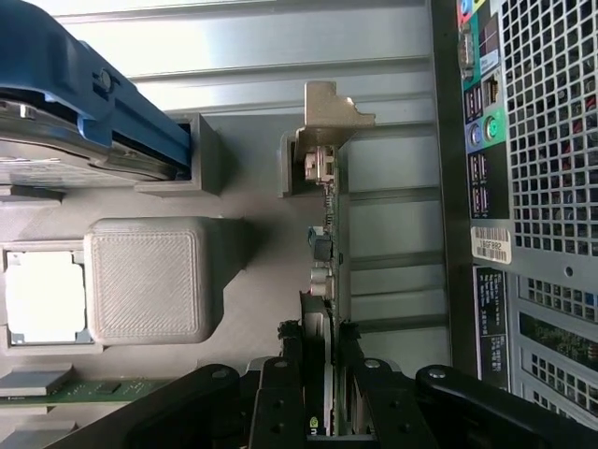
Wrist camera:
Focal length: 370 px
Say how much deeper pixel (443, 344) sits than the gpu near (326, 248).
Options: 19.4 centimetres | 5.2 centimetres | 12.5 centimetres | 8.0 centimetres
8.0 centimetres

Camera-to-pixel (514, 70) range?
Options: 16.2 centimetres | 26.5 centimetres
16.2 centimetres

Find the distance between pixel (428, 202) and the camera.
Options: 15.5 centimetres | 47.4 centimetres | 22.5 centimetres | 32.7 centimetres
22.5 centimetres

Could you estimate how far pixel (316, 401) is from the camera?
Options: 13.1 centimetres | 6.7 centimetres
13.1 centimetres

Pixel (164, 256) closer than 10 centimetres to the lens?
Options: Yes | No
Yes

Pixel (316, 401) and the gpu near (326, 248): distance?
Options: 5.7 centimetres | 11.0 centimetres
5.7 centimetres

